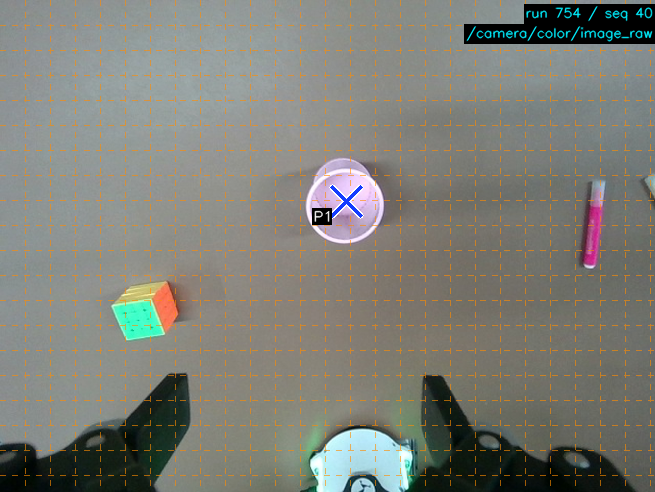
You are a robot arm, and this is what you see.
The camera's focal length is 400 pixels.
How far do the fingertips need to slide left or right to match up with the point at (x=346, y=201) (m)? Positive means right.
0.031

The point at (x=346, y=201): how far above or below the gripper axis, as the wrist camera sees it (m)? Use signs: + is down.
-0.096

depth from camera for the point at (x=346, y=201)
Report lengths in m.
0.549

